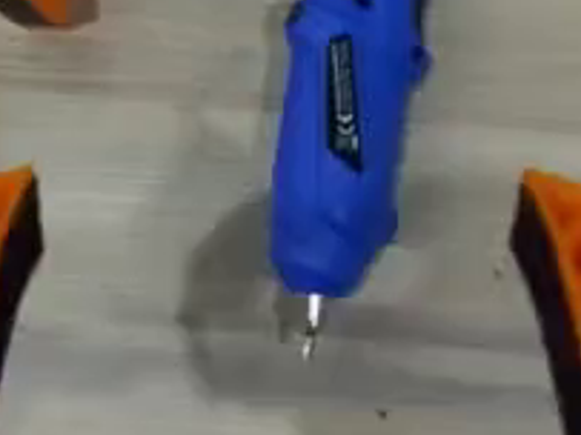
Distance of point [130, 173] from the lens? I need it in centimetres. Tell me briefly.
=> Depth: 42.9 centimetres.
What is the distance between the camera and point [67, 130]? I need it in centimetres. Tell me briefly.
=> Around 42.9 centimetres.
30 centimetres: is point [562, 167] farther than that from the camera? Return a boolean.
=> True
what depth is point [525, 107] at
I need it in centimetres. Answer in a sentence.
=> That's 43.1 centimetres.
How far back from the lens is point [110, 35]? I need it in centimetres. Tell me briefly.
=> Somewhere near 42.9 centimetres.
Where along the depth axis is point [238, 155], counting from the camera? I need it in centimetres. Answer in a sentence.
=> It's roughly 43.0 centimetres from the lens.
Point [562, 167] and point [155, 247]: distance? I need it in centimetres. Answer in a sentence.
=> My estimate is 16.9 centimetres.
